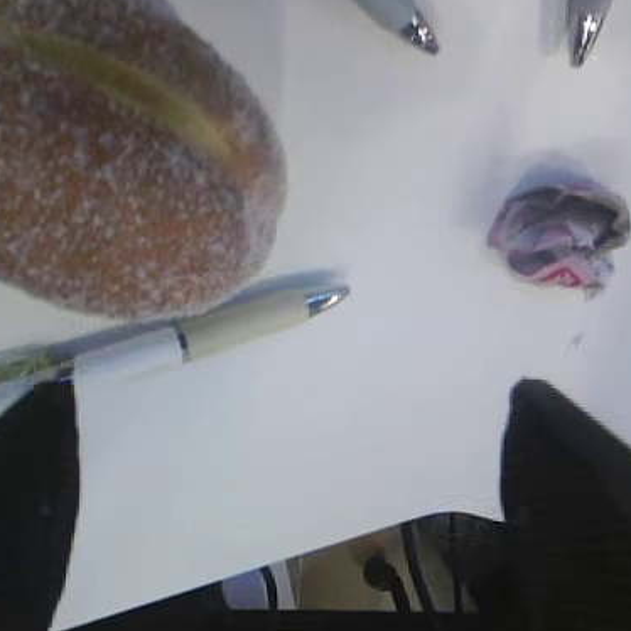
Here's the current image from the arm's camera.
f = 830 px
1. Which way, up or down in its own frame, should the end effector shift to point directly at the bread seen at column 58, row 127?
Up
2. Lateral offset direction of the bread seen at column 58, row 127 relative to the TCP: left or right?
Left
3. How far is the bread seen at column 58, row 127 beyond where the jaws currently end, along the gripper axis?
~36 mm
